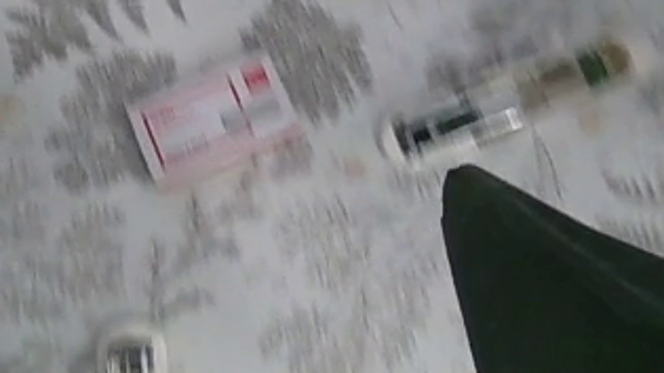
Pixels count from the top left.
need width of the red-printed box @ (209, 123)
Give it in centimeters. Digits only.
Answer:
4.1
Along whichever side is longest, how long is the red-printed box @ (209, 123), in centimeters? Digits only.
Answer:
6.7
